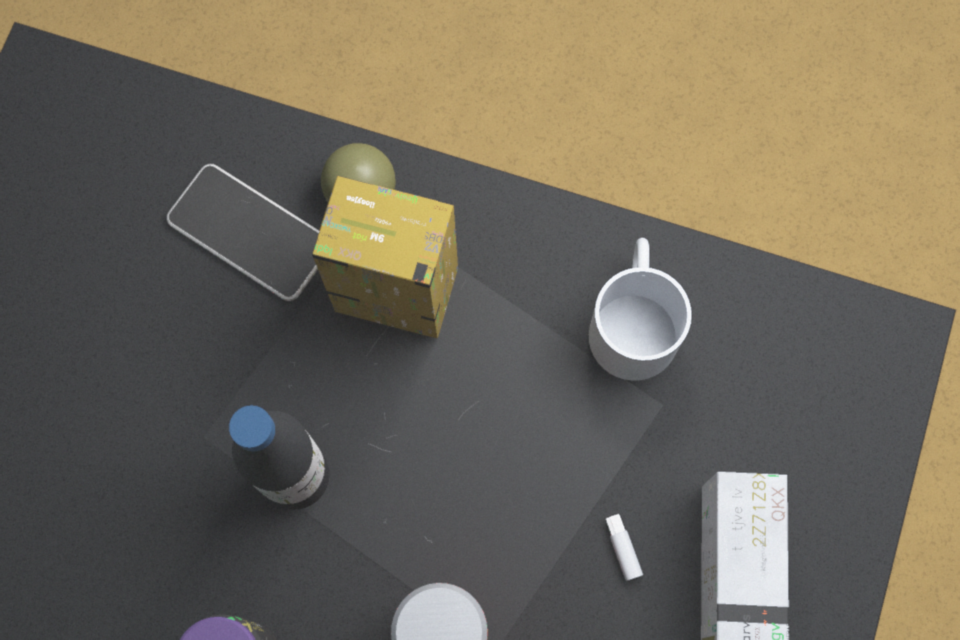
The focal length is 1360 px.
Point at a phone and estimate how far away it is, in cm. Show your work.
Location: (247, 231)
Edge pixels: (185, 190), (313, 273)
Apparent span = sqrt((313 - 185)^2 + (273 - 190)^2) = 153 px
Real span ≈ 14.4 cm
Distance from the camera = focal length * real span / apparent span = 1360 * 14.4 / 153 = 128.0 cm
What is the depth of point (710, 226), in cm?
224.0
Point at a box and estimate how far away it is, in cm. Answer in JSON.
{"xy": [387, 256], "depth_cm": 106.1}
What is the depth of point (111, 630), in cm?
115.4
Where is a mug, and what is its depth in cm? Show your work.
Location: (639, 320)
Edge pixels: (605, 368), (671, 278)
Apparent span = sqrt((671 - 605)^2 + (368 - 278)^2) = 112 px
Real span ≈ 9.8 cm
Distance from the camera = focal length * real span / apparent span = 1360 * 9.8 / 112 = 119.0 cm
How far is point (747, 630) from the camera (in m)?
1.068
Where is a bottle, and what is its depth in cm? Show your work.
Location: (278, 457)
Edge pixels: (249, 482), (303, 429)
Apparent span = sqrt((303 - 249)^2 + (482 - 429)^2) = 76 px
Real span ≈ 5.8 cm
Distance from the camera = focal length * real span / apparent span = 1360 * 5.8 / 76 = 103.8 cm
